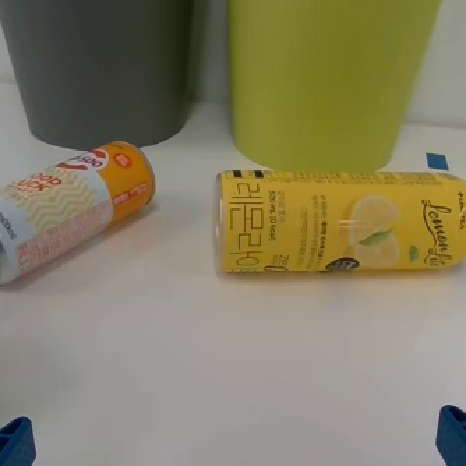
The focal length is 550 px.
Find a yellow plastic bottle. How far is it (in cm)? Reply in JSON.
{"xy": [350, 222], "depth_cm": 32.6}
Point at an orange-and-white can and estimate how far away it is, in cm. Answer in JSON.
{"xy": [50, 211], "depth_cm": 33.0}
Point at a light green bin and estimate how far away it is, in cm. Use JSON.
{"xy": [336, 18], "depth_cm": 39.9}
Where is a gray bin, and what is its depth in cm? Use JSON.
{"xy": [84, 4], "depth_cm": 42.9}
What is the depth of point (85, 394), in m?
0.27
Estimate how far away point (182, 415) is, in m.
0.26
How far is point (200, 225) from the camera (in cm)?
40.8
